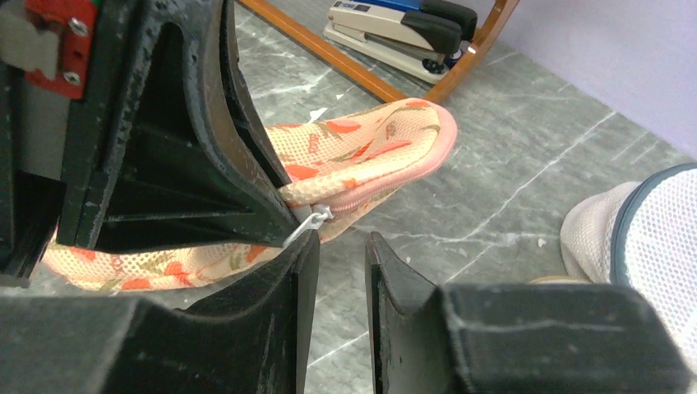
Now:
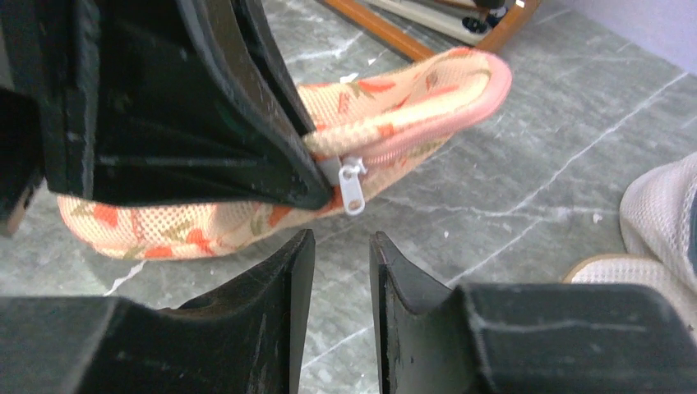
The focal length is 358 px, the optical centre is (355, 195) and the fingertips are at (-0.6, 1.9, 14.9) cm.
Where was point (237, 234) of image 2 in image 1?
[217, 268]
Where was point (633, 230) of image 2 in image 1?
[570, 254]
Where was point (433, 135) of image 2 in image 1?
[389, 187]
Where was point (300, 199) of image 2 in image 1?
[275, 239]
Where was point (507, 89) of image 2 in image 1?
[453, 143]
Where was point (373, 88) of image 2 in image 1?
[340, 129]
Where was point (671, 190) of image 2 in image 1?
[598, 219]
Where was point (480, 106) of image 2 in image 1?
[428, 161]
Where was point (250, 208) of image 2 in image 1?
[230, 246]
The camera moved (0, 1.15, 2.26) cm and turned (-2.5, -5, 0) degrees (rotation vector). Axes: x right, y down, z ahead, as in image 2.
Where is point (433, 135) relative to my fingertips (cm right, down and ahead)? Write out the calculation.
Same point in image 1: (389, 187)
Lens distortion: small
With the camera's turn undone = (389, 187) rotated by (2.5, 5, 0) degrees = (421, 171)
Shift in y = 171 - 135 = 36 px
Pixels from centre = 171 - 195 = -24 px
Depth = (focal length * move down - pixels from centre * move ahead) / shift = (358 * 1.15 - (-24) * 2.26) / 36 = (411.7 - (-54.24)) / 36 = 465.94 / 36 = 12.9 cm
Right of the camera = (x - centre x) * depth / focal length = (433 - 355) * 12.9 / 358 = 2.8 cm
Down from the camera = (y - centre y) * depth / focal length = (135 - 195) * 12.9 / 358 = -2.2 cm
Offset = (right, down, depth) - fingertips = (2.8, -2.2, 12.9) - (-0.6, 1.9, 14.9) = (3.4, -4.1, -2.0) cm
Between the fingers? no
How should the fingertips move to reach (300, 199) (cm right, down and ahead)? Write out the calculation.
Same point in image 1: (275, 239)
Lens distortion: small
With the camera's turn undone = (275, 239) rotated by (2.5, 5, 0) degrees = (308, 223)
Shift in y = 223 - 199 = 24 px
Pixels from centre = 223 - 195 = 28 px
Depth = (focal length * move down - pixels from centre * move ahead) / shift = (358 * 1.15 - 28 * 2.26) / 24 = (411.7 - 63.28) / 24 = 348.42 / 24 = 14.5 cm
Right of the camera = (x - centre x) * depth / focal length = (300 - 355) * 14.5 / 358 = -2.2 cm
Down from the camera = (y - centre y) * depth / focal length = (199 - 195) * 14.5 / 358 = 0.2 cm
Offset = (right, down, depth) - fingertips = (-2.2, 0.2, 14.5) - (-0.6, 1.9, 14.9) = (-1.6, -1.7, -0.4) cm
Between the fingers? maybe
